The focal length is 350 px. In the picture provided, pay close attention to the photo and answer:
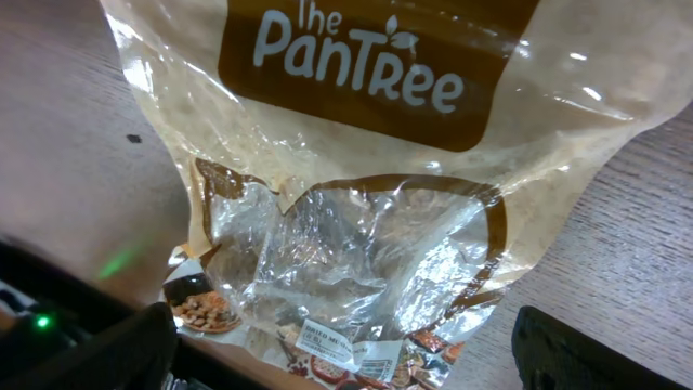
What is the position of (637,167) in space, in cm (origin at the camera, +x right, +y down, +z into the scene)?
(8.3, -0.8, 9.8)

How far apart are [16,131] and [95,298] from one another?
0.19 metres

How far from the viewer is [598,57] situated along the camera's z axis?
8.8cm

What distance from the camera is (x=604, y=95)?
9.1 centimetres

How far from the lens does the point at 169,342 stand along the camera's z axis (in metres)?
0.09

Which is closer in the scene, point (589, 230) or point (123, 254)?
point (589, 230)

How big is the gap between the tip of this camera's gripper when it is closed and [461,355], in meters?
0.11

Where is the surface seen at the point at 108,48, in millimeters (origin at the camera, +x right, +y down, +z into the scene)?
(-100, -62, 149)

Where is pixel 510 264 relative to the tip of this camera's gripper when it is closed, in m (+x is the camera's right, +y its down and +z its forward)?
(0.059, -0.010, 0.029)

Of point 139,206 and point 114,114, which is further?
point 139,206

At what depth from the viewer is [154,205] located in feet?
0.68

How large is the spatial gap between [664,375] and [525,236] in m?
0.09

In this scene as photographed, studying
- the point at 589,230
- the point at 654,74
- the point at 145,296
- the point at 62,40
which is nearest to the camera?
the point at 654,74

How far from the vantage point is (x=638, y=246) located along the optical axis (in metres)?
0.11

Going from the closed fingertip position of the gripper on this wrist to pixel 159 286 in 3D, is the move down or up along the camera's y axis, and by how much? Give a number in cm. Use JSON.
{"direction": "down", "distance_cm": 3.7}

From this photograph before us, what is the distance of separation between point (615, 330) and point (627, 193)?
2.51 inches

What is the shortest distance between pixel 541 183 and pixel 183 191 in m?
0.17

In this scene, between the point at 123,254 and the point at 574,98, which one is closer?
the point at 574,98

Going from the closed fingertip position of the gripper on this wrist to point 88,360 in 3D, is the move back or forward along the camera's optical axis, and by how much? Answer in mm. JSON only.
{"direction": "back", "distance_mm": 31}

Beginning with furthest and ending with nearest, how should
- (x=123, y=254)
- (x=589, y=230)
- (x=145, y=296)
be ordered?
(x=145, y=296) > (x=123, y=254) > (x=589, y=230)

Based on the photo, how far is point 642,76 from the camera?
0.09m

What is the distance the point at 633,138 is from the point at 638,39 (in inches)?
1.03

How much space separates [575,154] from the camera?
0.328 feet

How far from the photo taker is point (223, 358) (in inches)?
11.97

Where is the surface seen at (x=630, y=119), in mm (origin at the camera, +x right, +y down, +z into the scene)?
(76, -20, 92)

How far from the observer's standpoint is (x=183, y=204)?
0.19 m

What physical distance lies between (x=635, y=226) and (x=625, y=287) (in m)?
0.03
